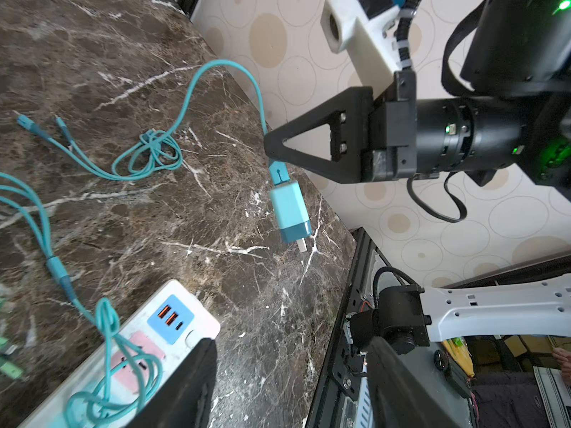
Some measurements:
Measure the sideways offset of the white power strip at (177, 341) from the jaws. I need it in cm.
Answer:
Left 11.3 centimetres
Would moving the gripper 5.1 centimetres in its pointing direction leave it still before the white power strip at (177, 341)? Return a boolean.
Answer:
True
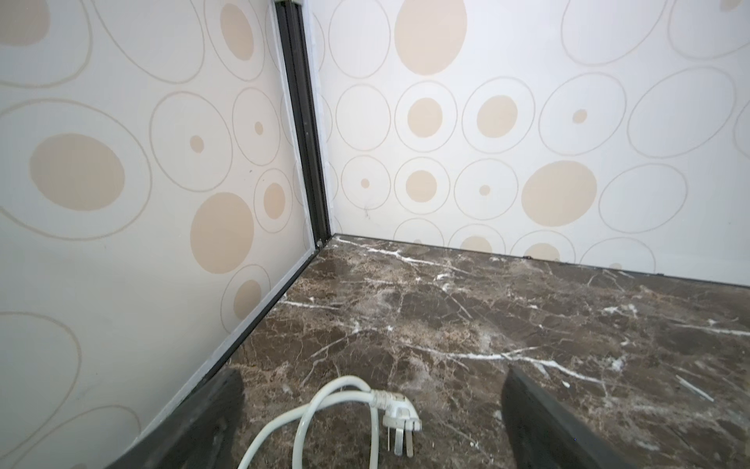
Measure the sideways offset of the white plug at (400, 414) from the jaws. I need it in cm.
Answer:
Right 2.4 centimetres
Would moving the gripper 2.8 centimetres in its pointing direction leave it still before the white plug at (400, 414)? Return a boolean.
Answer:
True
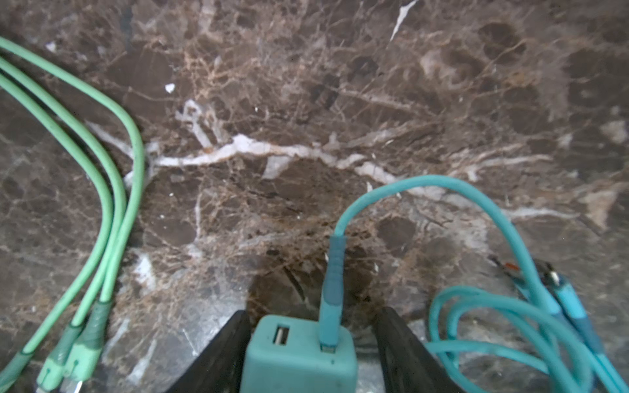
Measure the sideways offset of the teal plug at (292, 357) from the jaws. I need it in cm.
Answer:
Left 0.7 centimetres
